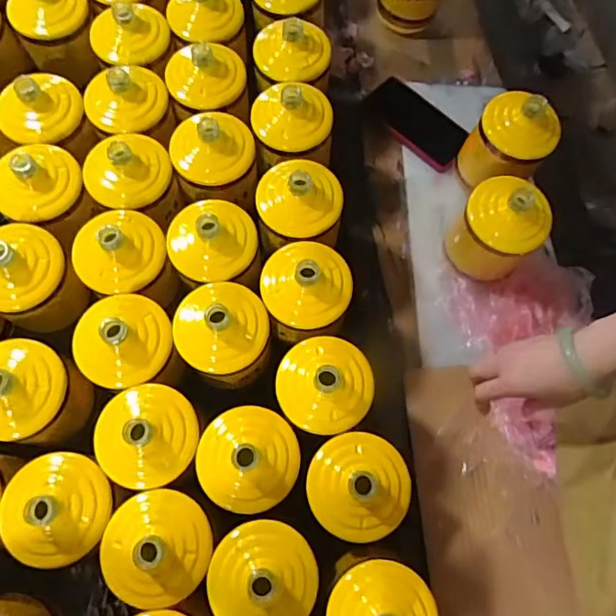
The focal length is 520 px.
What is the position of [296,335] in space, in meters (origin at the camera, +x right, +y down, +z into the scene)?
(-0.013, 0.030, 0.570)

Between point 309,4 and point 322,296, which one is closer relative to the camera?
point 322,296

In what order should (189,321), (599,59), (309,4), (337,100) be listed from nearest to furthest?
(189,321)
(309,4)
(337,100)
(599,59)

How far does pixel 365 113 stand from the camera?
30.65 inches

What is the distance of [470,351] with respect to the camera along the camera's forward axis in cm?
67.0

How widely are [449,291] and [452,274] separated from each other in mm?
26

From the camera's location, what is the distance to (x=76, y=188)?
583mm

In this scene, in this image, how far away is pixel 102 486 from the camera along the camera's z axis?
0.481 metres

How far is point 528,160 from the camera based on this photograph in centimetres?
64.3

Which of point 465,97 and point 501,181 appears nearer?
point 501,181

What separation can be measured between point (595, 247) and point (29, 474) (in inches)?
73.00

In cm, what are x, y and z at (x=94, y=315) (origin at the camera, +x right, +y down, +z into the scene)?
(-21.8, 0.8, 52.7)

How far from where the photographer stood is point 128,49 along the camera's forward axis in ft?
2.099

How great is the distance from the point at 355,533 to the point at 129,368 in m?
0.267

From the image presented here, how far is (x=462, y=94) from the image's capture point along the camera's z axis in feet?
2.665

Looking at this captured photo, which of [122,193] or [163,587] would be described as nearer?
[163,587]

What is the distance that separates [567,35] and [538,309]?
7.208ft

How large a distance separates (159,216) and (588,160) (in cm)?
182.3

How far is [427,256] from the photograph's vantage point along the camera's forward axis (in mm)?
722

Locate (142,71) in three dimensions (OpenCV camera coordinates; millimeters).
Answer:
(-197, -282, 616)

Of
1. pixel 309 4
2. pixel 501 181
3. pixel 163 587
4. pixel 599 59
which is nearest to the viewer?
pixel 163 587

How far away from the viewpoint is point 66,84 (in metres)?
0.616

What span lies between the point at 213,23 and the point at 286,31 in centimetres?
10.0
